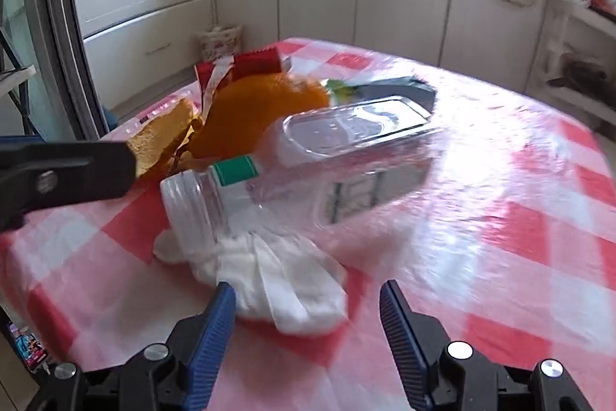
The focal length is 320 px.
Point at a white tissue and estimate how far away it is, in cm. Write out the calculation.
Position in the image: (286, 283)
Endpoints: (208, 253), (345, 304)
Size in pixels = √((345 - 208)² + (304 - 253)²) = 146 px
Real size ≈ 6.9 cm
Depth = focal length · real size / size in pixels = 320 · 6.9 / 146 = 15.1 cm
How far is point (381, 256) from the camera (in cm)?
17.9
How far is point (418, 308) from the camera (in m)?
0.154
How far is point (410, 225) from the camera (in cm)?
19.8
